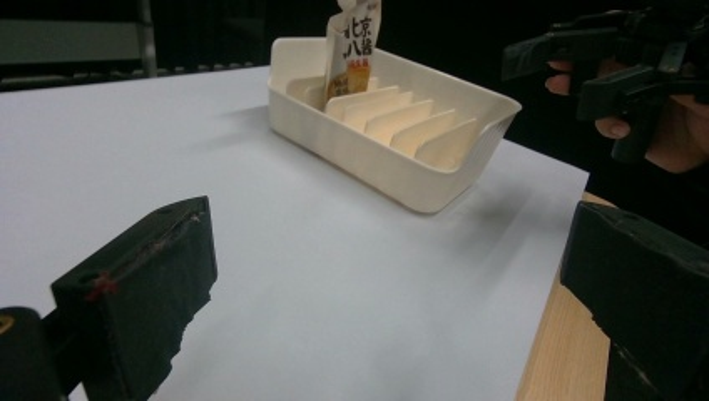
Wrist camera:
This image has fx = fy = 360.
I'd like to know the distance between the spot at pixel (0, 251) and the spot at pixel (438, 333). Report lengths in centimetres. Return JSON.
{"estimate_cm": 26}
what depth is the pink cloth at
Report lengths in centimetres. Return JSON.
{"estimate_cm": null}
Give me the range from the camera to the spot at pixel (2, 261). Report lengths in centimetres. Return JSON.
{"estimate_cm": 20}
At what distance from the camera does the pouch appear? Report lengths in centimetres. Return JSON.
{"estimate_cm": 34}
